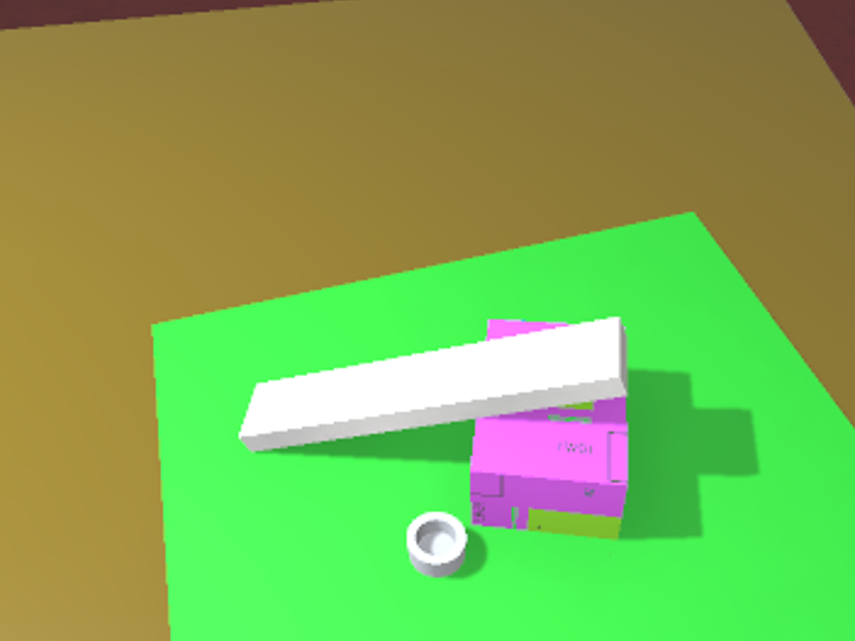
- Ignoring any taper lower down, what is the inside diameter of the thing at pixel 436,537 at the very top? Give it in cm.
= 2
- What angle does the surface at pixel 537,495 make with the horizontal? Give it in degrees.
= 90
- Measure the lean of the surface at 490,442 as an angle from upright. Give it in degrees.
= 90
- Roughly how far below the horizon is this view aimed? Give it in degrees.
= 45
